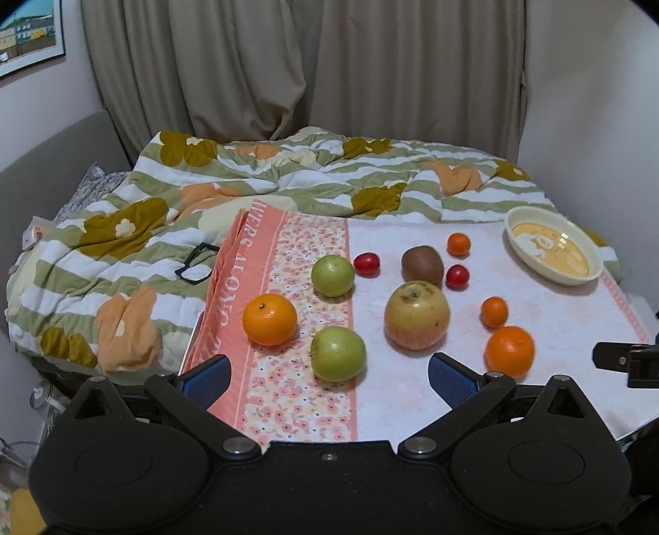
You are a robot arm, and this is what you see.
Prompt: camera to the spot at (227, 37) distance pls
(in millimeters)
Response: About 972 mm from the camera.

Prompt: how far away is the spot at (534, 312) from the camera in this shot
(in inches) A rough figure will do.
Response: Roughly 14 in.

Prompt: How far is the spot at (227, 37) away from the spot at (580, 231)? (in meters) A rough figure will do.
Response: 1.48 m or so.

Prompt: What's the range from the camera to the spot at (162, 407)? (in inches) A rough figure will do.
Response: Maybe 3 in.

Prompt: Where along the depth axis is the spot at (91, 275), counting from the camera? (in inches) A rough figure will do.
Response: The spot at (91, 275) sits about 27 in away.

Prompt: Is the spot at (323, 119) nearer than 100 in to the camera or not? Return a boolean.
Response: true

